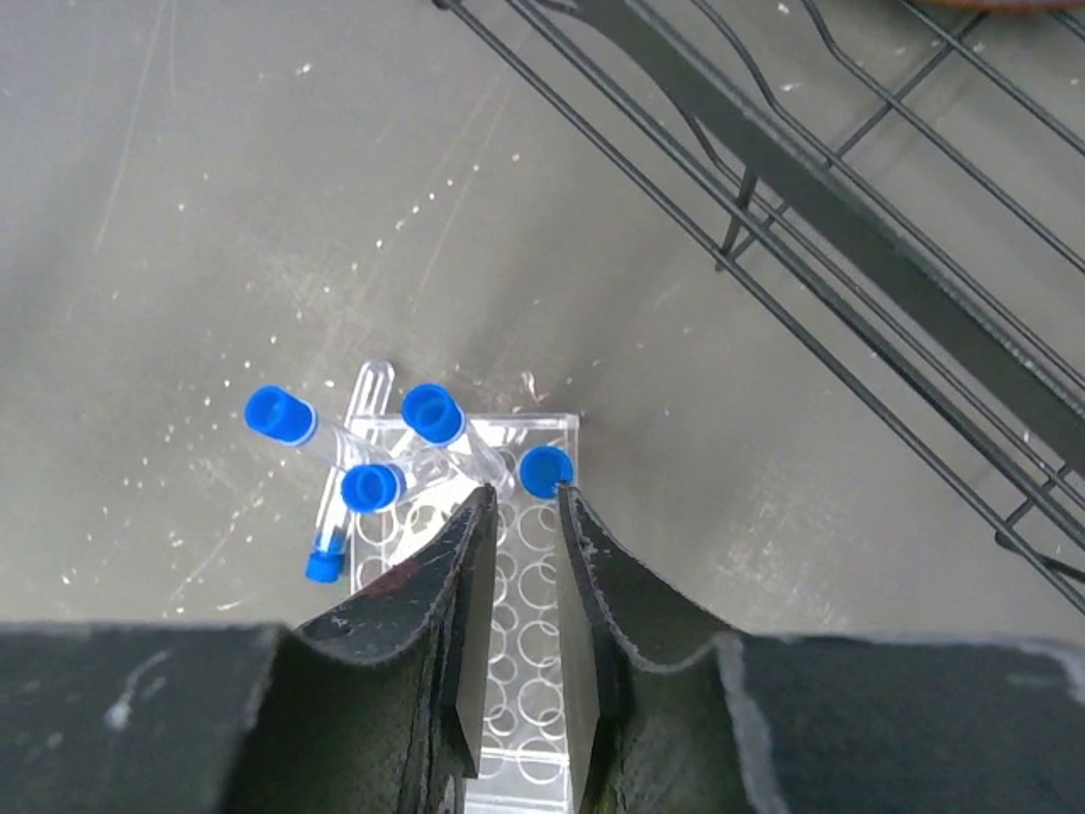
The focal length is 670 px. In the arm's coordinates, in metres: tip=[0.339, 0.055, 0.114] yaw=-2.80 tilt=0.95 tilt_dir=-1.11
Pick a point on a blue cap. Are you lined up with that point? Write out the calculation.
Blue cap: pixel (277, 414)
Going straight down, the gripper lands at: (571, 484)
Offset right in the image ≈ -0.067 m
Offset up in the image ≈ 0.021 m
Image right, in the arm's axes = (cos(yaw), sin(yaw)) = (cos(-2.80), sin(-2.80)) = (-0.942, -0.335)
Image up, in the arm's axes = (-sin(yaw), cos(yaw)) = (0.335, -0.942)
Move = offset right × image right + offset up × image up = -0.067 × (-0.942, -0.335) + 0.021 × (0.335, -0.942) = (0.070, 0.003) m
Goal = tip + move = (0.339, 0.055) + (0.070, 0.003) = (0.409, 0.058) m
Length of the move = √(0.070² + 0.003²) = 0.070 m
Lined up (within 0.02 m)? 0.070 ≥ 0.02, so no
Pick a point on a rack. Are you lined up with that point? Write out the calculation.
Rack: pixel (879, 151)
Going straight down, the gripper lands at: (571, 484)
Offset right in the image ≈ 0.109 m
Offset up in the image ≈ 0.117 m
Image right, in the arm's axes = (cos(yaw), sin(yaw)) = (cos(-2.80), sin(-2.80)) = (-0.942, -0.335)
Image up, in the arm's axes = (-sin(yaw), cos(yaw)) = (0.335, -0.942)
Move = offset right × image right + offset up × image up = 0.109 × (-0.942, -0.335) + 0.117 × (0.335, -0.942) = (-0.063, -0.147) m
Goal = tip + move = (0.339, 0.055) + (-0.063, -0.147) = (0.276, -0.092) m
Length of the move = √((-0.063)² + (-0.147)²) = 0.160 m
Lined up (within 0.02 m)? 0.160 ≥ 0.02, so no
